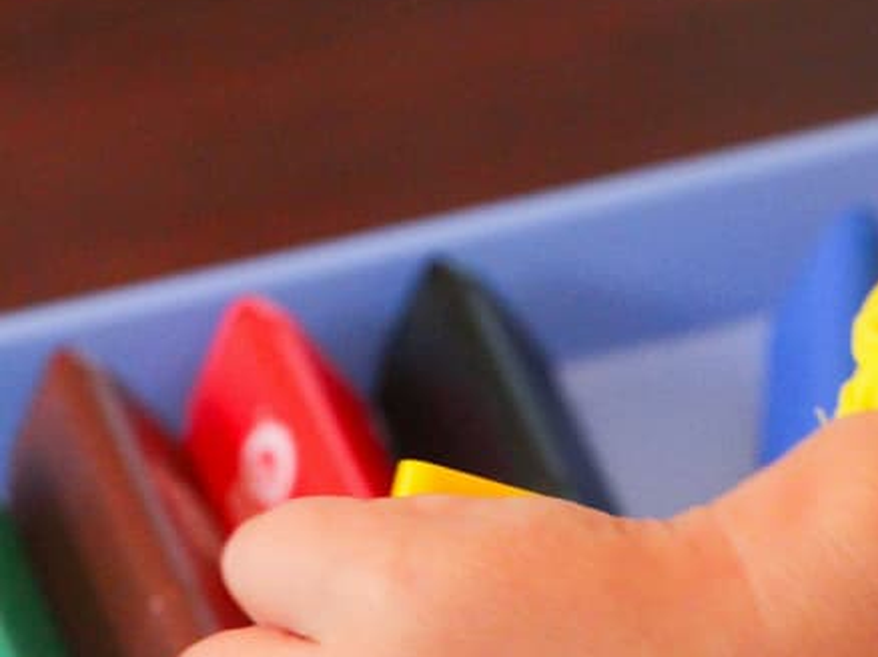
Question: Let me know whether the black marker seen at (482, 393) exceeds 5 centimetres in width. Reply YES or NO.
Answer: NO.

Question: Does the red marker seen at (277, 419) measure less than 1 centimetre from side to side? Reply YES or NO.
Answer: NO.

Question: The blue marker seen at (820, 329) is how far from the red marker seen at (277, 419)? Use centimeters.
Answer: 7.2 centimetres.

